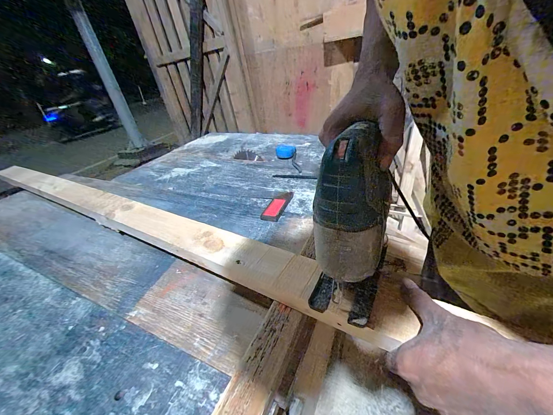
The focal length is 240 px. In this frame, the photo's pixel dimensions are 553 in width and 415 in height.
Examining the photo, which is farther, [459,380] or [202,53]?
[202,53]

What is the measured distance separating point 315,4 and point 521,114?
1612 millimetres

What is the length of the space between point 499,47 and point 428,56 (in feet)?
0.202

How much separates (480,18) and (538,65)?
0.132ft

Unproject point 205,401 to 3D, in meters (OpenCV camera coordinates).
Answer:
(-0.080, 0.220, 0.277)

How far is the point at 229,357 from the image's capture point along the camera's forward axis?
314 mm

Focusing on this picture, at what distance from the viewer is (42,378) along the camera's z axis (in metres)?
0.313

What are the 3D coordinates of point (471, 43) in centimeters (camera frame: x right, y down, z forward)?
(11.6, -9.8, 14.6)

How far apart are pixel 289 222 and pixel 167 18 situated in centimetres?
193.3

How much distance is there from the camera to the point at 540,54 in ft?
0.422

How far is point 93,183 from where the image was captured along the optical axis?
82.5 cm

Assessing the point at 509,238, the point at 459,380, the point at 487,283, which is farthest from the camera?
the point at 487,283

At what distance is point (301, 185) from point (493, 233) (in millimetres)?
488

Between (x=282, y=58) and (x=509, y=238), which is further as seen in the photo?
(x=282, y=58)

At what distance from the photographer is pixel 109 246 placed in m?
0.537

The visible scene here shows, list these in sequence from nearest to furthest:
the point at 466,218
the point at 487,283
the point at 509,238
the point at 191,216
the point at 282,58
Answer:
the point at 509,238, the point at 466,218, the point at 487,283, the point at 191,216, the point at 282,58

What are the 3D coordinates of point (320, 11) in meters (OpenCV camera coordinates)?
(0.243, -1.097, 1.365)

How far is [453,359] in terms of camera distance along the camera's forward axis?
200mm

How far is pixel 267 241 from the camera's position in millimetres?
498

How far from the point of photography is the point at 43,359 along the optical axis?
334mm

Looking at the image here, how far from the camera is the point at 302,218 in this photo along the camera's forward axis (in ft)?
1.827

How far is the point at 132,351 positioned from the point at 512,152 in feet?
1.532

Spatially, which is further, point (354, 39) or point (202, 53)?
point (202, 53)
